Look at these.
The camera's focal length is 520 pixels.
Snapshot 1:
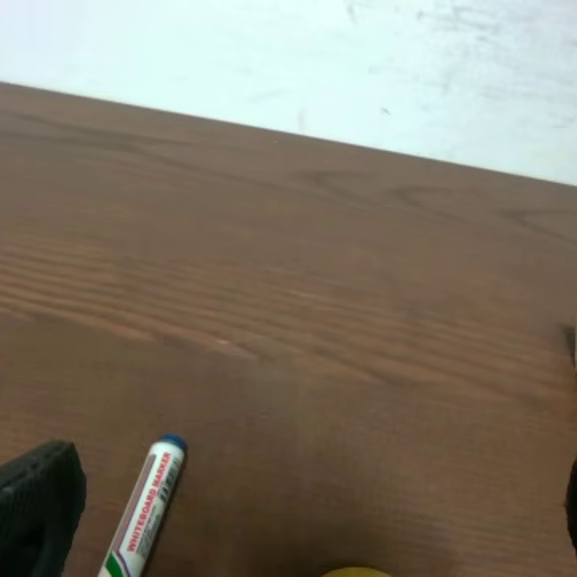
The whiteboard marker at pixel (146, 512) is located 15.4 cm from the end effector's fingertips.
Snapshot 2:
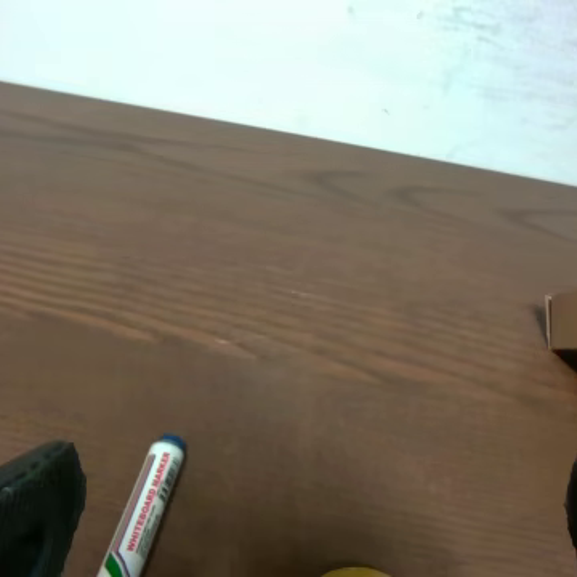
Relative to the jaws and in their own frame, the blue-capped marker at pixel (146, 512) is 7.3 cm to the left, 10.7 cm down and 8.2 cm forward.
